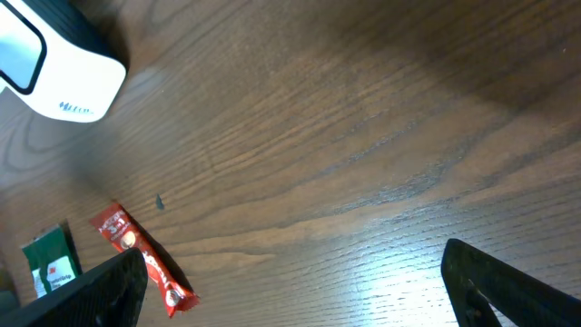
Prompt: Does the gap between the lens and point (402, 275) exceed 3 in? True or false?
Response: True.

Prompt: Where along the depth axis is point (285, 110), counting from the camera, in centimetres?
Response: Roughly 22.4 cm.

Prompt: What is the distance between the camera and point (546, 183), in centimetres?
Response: Roughly 15.6 cm.

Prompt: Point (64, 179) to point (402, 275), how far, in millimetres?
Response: Roughly 427 mm.

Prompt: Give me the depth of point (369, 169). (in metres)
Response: Roughly 0.199 m.

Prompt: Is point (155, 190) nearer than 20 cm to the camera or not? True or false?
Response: False.

